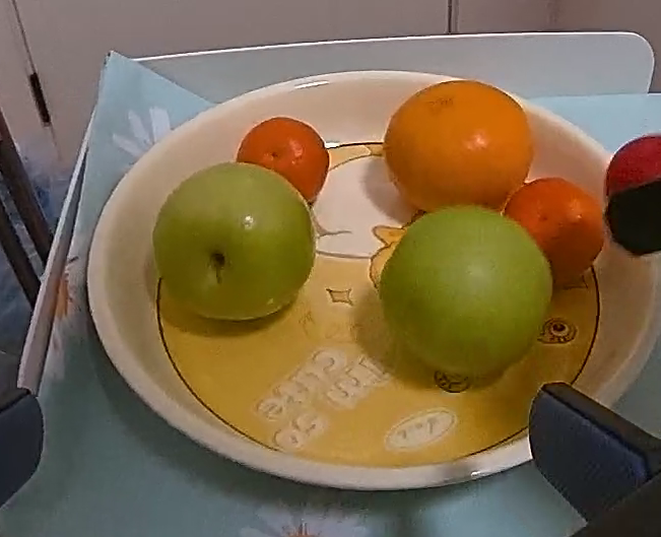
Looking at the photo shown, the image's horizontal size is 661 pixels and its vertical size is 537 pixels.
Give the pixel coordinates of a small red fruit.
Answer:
[651,162]

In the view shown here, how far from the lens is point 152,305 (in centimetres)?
26.0

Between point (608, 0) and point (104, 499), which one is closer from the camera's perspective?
point (104, 499)

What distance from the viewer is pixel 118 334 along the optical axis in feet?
0.733

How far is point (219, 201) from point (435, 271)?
0.231ft

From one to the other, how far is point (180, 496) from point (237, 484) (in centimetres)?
1.8

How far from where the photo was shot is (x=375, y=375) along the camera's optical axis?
9.69 inches

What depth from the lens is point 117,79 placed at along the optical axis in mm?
307

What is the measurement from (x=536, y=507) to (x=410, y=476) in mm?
52

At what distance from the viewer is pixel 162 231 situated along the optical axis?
23.6 centimetres

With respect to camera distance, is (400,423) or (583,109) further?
(583,109)

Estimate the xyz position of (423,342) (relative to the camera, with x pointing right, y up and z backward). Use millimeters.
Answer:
(28, -22, -222)

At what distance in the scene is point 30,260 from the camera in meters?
0.558

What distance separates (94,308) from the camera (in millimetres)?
231

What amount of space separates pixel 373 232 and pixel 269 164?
0.048 m

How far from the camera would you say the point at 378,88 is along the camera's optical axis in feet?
1.053

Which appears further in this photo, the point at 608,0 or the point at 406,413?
the point at 608,0

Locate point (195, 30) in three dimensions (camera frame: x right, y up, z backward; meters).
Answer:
(-0.229, 0.404, -1.232)
